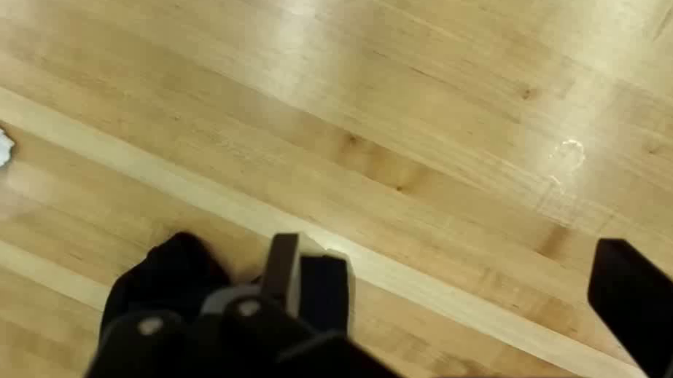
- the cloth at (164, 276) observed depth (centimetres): 39.5
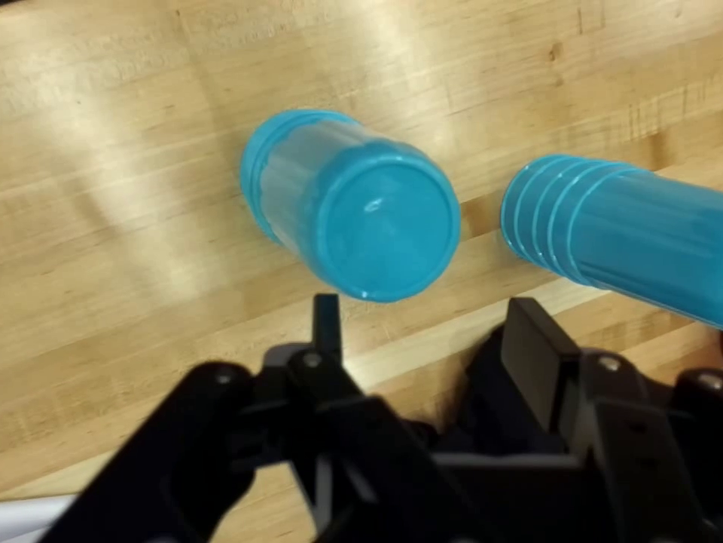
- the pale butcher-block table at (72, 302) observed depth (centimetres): 31.7
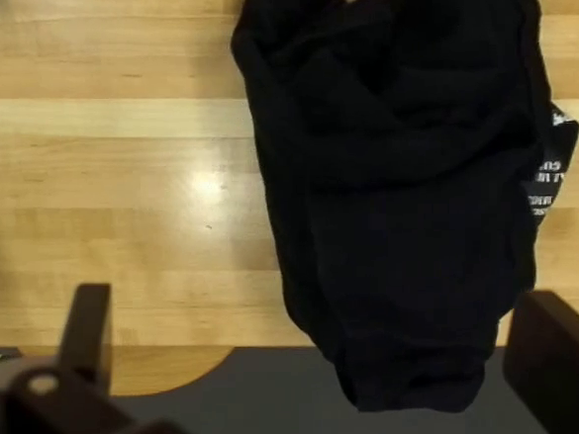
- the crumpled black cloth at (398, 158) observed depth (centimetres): 35.8
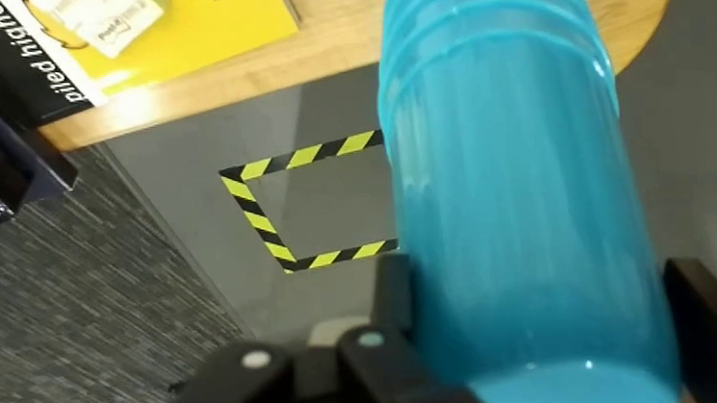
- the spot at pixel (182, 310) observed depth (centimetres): 240.0
